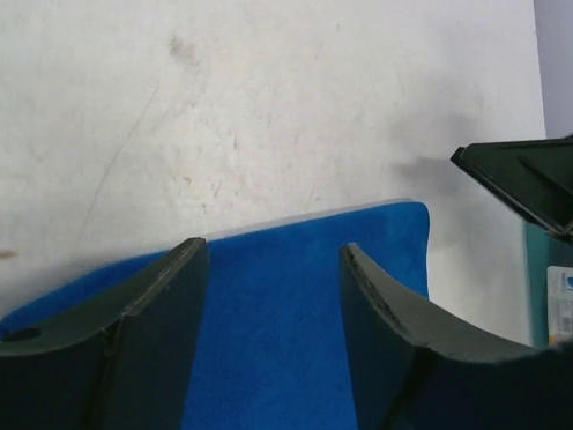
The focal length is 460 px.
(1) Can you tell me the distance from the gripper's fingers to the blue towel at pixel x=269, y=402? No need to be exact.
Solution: 15 centimeters.
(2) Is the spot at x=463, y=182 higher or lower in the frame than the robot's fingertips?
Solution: Higher.
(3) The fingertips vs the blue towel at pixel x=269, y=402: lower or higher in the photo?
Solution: Higher.
